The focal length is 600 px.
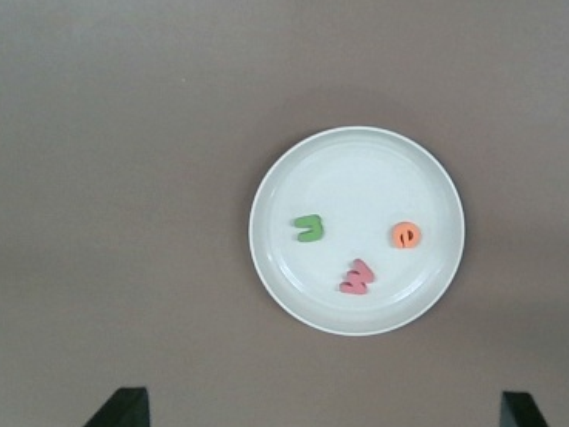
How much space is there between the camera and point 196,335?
0.612 m

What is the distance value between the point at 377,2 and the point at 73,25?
27.4 cm

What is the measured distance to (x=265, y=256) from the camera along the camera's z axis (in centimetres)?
57.5

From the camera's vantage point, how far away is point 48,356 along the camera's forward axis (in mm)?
634

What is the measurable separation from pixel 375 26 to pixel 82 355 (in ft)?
1.408

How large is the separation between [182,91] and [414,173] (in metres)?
0.225

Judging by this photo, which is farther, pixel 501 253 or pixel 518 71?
pixel 501 253

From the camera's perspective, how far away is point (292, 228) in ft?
1.877

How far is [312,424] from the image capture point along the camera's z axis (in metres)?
0.620

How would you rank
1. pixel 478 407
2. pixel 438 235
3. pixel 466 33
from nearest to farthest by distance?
pixel 466 33 < pixel 438 235 < pixel 478 407

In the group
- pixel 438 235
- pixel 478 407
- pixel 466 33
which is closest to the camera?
pixel 466 33

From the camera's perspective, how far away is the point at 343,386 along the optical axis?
1.993ft

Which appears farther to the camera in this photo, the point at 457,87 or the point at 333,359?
the point at 333,359

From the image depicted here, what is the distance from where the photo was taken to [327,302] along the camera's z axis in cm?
58.3

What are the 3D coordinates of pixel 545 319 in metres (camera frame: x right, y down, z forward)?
(0.259, 0.107, 0.569)

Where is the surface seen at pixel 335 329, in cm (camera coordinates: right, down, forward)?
(5.0, 11.1, 57.8)

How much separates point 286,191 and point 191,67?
0.467ft

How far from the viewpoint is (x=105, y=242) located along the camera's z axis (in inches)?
23.67

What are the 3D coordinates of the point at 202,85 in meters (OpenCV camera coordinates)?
(-0.073, -0.118, 0.557)

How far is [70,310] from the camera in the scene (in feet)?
2.037

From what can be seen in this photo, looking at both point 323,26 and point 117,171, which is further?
point 117,171

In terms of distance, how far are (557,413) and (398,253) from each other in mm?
241

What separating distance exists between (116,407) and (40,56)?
1.631 feet
